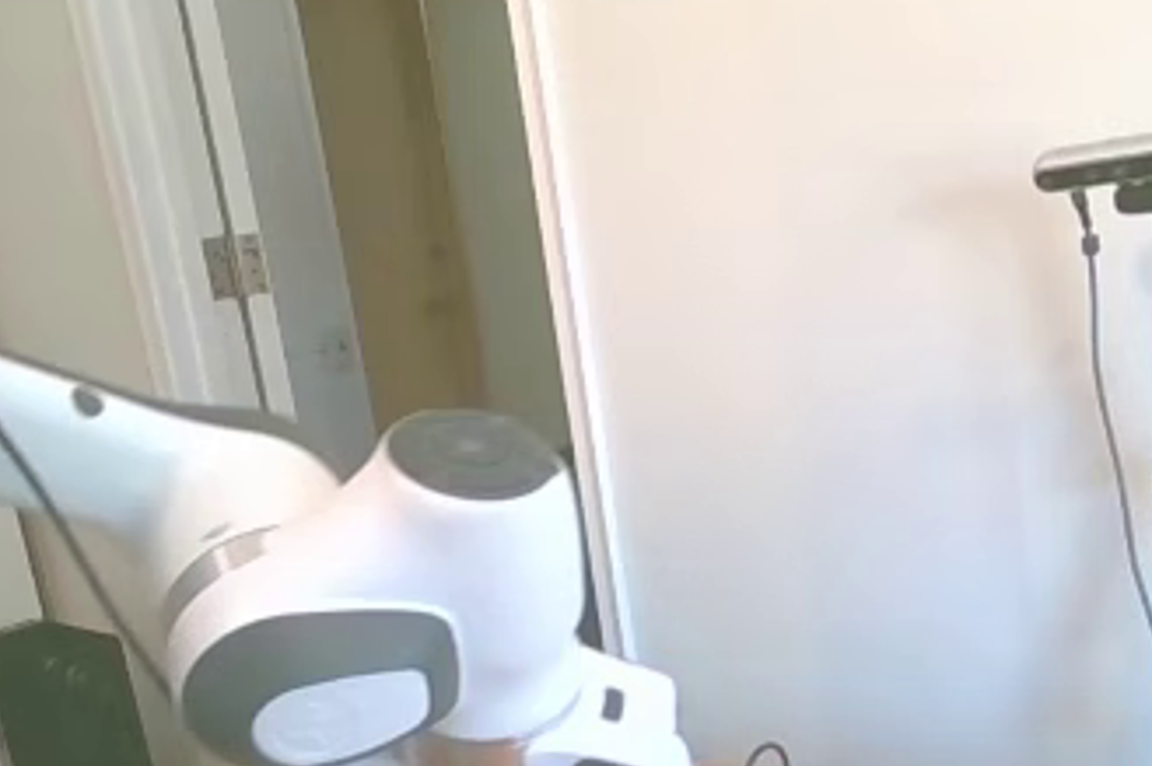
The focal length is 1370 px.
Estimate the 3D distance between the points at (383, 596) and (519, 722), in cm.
9.9
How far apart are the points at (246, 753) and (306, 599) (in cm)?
6.9
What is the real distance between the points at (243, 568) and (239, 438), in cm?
8.8
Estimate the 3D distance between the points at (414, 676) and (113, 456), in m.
0.162
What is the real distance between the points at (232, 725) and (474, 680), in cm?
10.1
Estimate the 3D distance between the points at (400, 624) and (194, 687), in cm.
8.2
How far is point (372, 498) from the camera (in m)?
0.542
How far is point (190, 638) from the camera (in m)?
0.534
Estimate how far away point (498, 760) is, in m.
0.617
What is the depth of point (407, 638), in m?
0.540
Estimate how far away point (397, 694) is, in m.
0.548
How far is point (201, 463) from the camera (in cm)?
59.3
